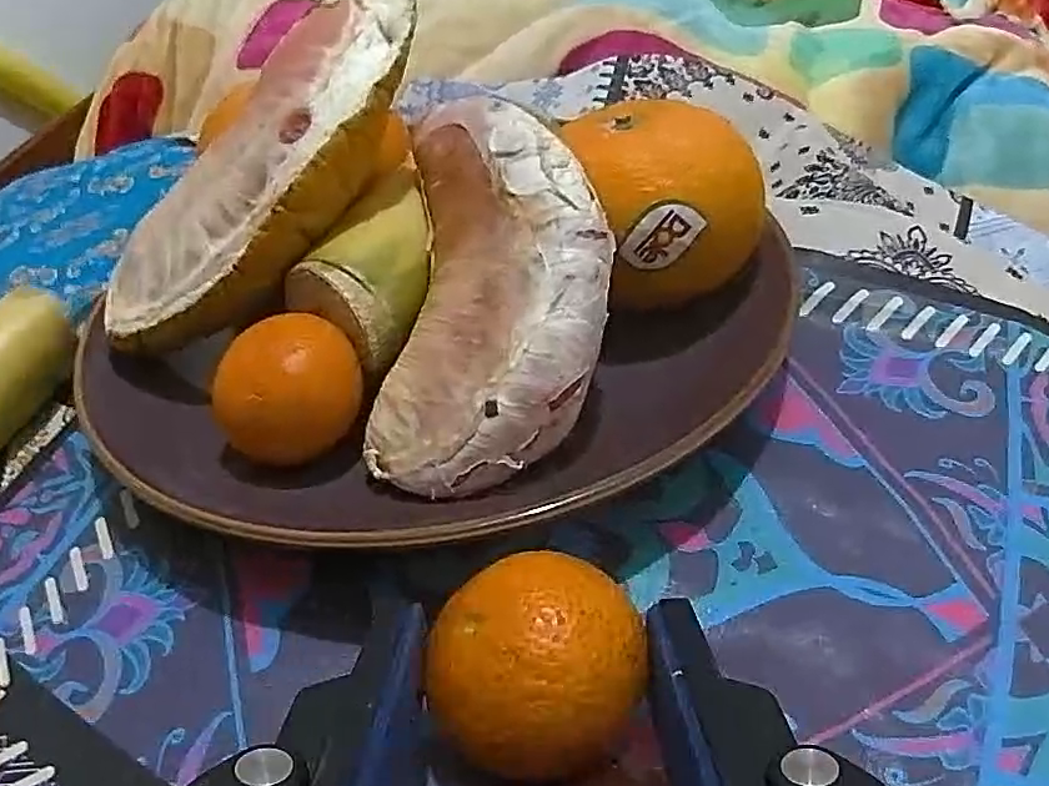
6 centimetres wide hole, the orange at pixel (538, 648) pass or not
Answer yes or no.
Yes
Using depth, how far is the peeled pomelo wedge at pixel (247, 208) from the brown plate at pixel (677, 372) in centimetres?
10.8
